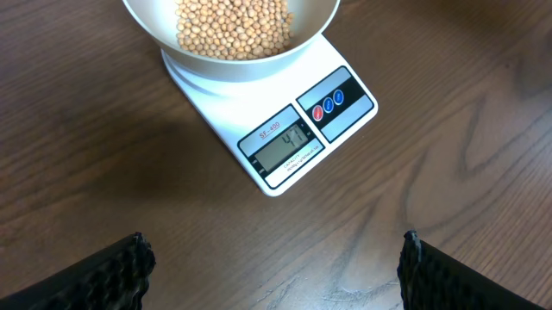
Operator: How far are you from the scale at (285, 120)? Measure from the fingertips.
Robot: 0.187 m
